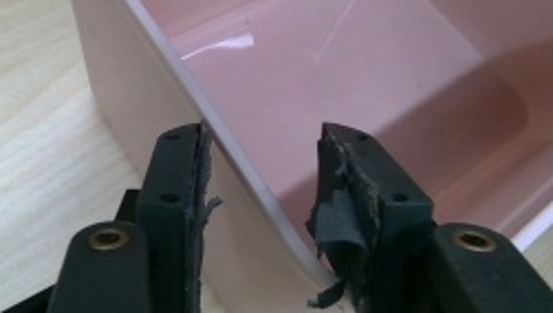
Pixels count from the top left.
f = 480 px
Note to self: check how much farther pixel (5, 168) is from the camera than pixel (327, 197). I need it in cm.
10.6
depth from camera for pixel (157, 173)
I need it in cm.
8.2
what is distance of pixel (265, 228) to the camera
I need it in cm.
9.4
